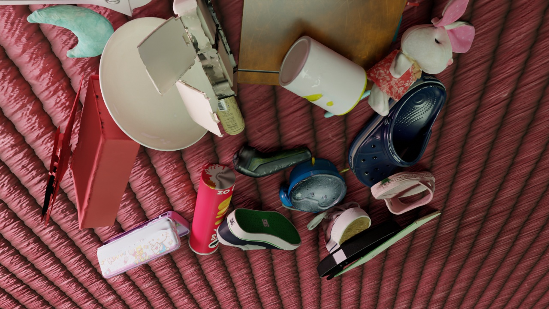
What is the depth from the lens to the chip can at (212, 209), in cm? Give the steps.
Edges: (220, 164), (203, 255)
True size parallel to the image plane ≈ 19.3 cm
Apparent size = √((220 − 203)² + (255 − 164)²) = 93 px
Focal length ≈ 390 px
Distance from the camera = focal length × true size ÷ apparent size = 390 × 19.3 ÷ 93 = 80.9 cm
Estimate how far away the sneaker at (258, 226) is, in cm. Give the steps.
Edges: (216, 234), (299, 234)
True size parallel to the image plane ≈ 18.1 cm
Apparent size = 299 − 216 = 83 px
Distance from the camera = focal length × true size ÷ apparent size = 390 × 18.1 ÷ 83 = 85.0 cm
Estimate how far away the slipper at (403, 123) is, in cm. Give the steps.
Edges: (351, 170), (446, 92)
True size parallel to the image plane ≈ 22.5 cm
Apparent size = √((446 − 351)² + (170 − 92)²) = 123 px
Distance from the camera = focal length × true size ÷ apparent size = 390 × 22.5 ÷ 123 = 71.3 cm
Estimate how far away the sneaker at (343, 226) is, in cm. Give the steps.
Edges: (324, 242), (367, 214)
True size parallel to the image plane ≈ 11.6 cm
Apparent size = √((367 − 324)² + (242 − 214)²) = 51 px
Distance from the camera = focal length × true size ÷ apparent size = 390 × 11.6 ÷ 51 = 88.7 cm
